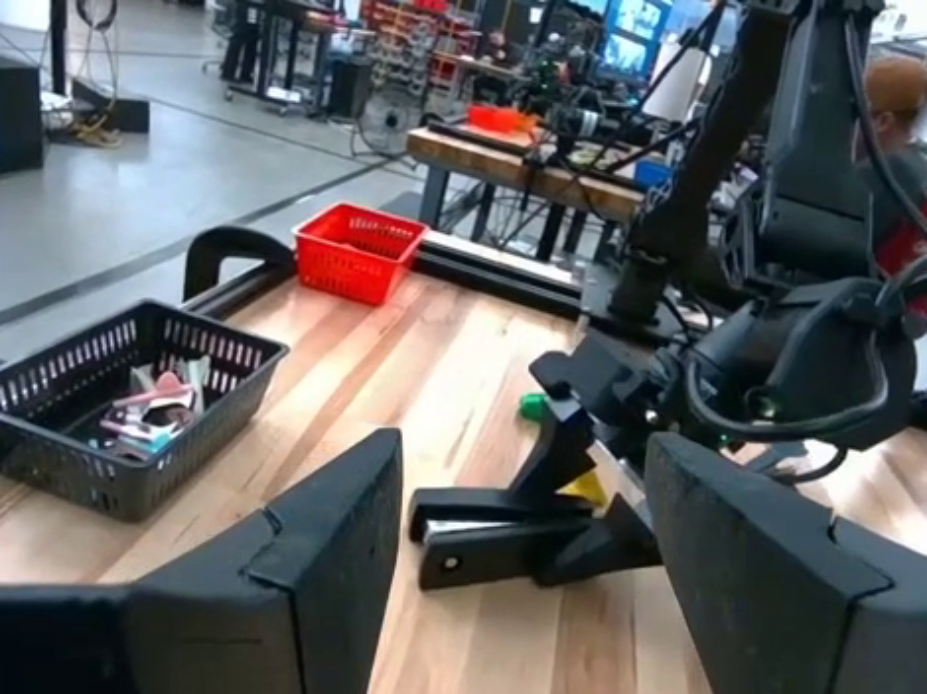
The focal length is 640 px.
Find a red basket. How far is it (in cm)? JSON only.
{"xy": [350, 265], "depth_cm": 64.6}
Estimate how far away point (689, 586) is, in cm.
9.0
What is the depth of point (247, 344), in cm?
43.3
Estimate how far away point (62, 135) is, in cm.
358.7
